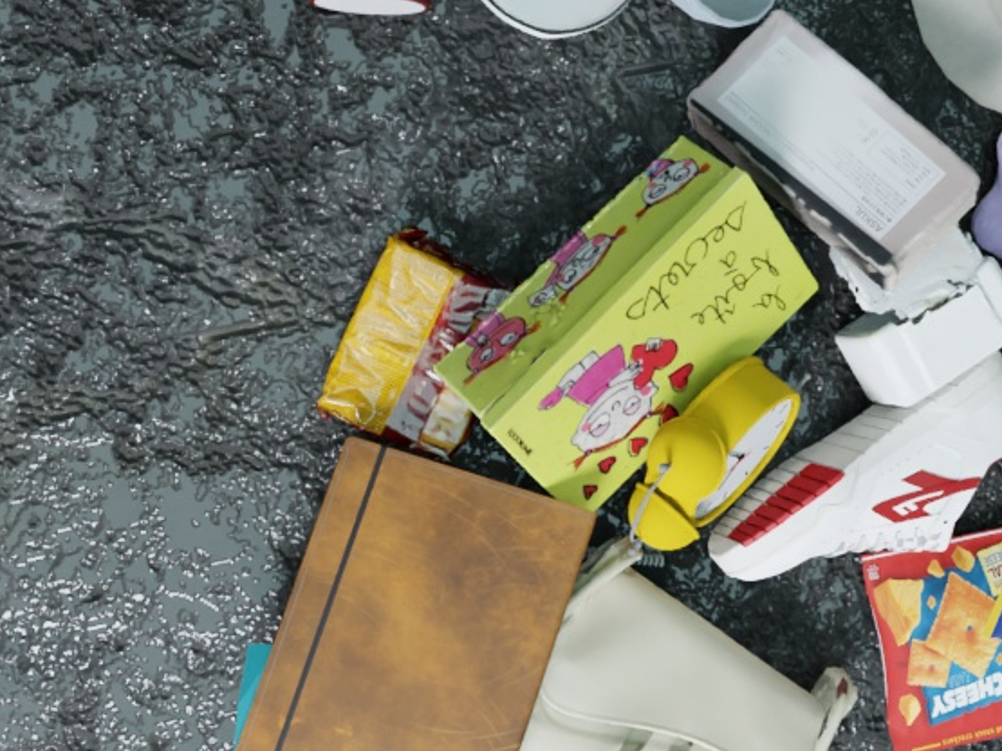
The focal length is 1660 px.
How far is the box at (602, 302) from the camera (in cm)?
103.6
